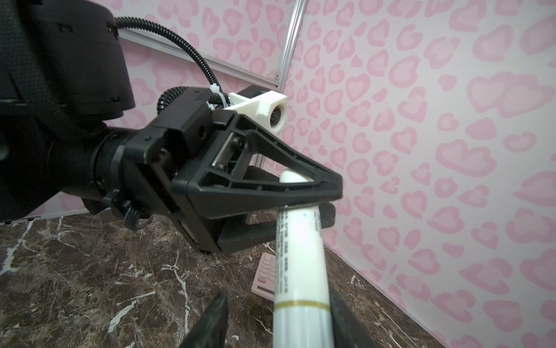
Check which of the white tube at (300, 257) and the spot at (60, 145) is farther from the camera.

The spot at (60, 145), it's more distant.

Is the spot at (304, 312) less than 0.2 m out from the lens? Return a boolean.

true

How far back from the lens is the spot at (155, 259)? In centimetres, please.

That's 41.6 cm.

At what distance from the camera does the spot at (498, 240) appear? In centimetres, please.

That's 41.1 cm.

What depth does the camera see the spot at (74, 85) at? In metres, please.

Its depth is about 0.112 m.

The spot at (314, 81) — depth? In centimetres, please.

Looks like 69.4 cm.

